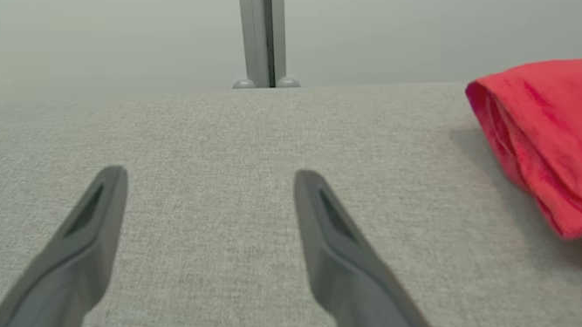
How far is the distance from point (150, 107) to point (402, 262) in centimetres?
25.9

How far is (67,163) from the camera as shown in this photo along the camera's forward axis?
11.27 inches

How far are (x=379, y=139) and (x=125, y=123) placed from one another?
20.0 cm

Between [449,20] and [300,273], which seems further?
[449,20]

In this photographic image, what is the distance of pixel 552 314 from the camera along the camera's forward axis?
189mm

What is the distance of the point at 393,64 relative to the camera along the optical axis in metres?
0.674

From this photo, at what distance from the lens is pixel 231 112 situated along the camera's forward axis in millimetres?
353

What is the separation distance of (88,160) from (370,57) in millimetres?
487

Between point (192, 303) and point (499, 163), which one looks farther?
point (499, 163)

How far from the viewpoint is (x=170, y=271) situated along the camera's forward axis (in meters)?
0.202

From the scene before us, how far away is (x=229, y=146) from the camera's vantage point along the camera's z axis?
0.301 m

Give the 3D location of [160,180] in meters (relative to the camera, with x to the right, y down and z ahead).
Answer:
(-0.083, 0.010, 0.265)

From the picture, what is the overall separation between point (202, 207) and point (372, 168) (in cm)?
10.6

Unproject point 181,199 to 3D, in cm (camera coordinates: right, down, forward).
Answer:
(-6.4, 2.1, 24.8)

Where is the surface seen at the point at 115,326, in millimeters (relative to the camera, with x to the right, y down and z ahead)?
(-76, 72, 177)

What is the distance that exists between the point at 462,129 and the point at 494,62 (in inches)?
16.08

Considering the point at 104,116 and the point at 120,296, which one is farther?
the point at 104,116

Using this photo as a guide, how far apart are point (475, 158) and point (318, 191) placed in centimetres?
20.9

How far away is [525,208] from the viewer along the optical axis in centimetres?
24.1

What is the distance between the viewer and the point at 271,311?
0.610 feet

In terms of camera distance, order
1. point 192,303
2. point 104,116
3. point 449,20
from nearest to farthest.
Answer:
point 192,303, point 104,116, point 449,20

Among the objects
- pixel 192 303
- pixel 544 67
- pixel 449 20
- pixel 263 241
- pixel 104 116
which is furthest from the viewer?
pixel 449 20

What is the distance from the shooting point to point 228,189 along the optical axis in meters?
0.256
